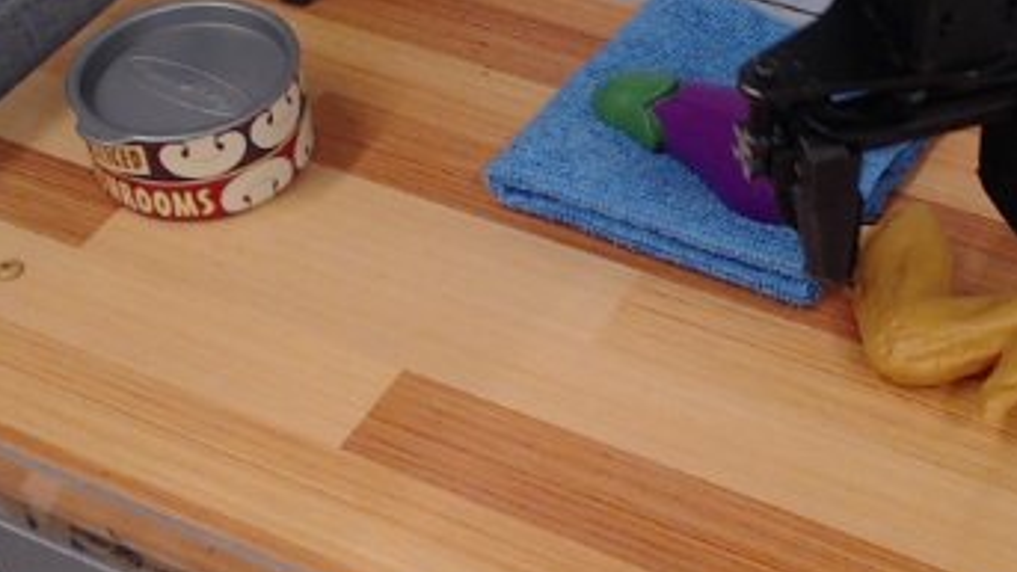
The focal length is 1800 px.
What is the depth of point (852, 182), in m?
0.421
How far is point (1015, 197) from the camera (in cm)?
46.4
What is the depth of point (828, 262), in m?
0.442
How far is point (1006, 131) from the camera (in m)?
0.460
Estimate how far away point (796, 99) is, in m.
0.417
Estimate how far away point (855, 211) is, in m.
0.429
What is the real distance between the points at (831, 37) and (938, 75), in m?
0.026
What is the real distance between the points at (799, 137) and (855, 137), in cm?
1.4
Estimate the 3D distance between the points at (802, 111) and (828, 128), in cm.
0.7
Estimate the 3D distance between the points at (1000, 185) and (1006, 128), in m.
0.018
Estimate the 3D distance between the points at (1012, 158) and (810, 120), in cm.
7.3
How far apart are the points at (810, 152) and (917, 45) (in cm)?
3.4
